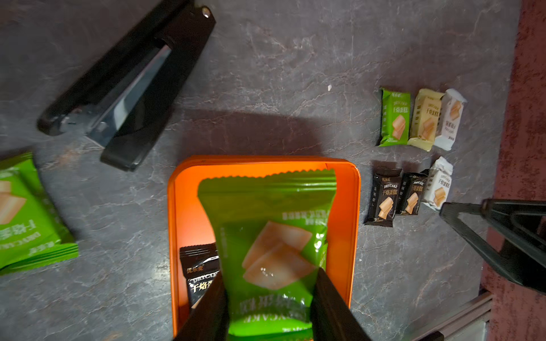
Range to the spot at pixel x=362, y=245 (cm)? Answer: 30.1 cm
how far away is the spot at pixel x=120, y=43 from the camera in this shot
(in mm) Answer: 139 mm
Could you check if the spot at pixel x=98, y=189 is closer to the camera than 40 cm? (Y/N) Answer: Y
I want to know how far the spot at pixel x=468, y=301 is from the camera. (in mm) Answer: 451 mm
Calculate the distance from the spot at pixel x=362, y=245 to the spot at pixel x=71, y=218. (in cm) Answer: 35.2 cm
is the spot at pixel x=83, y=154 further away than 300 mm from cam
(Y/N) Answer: N
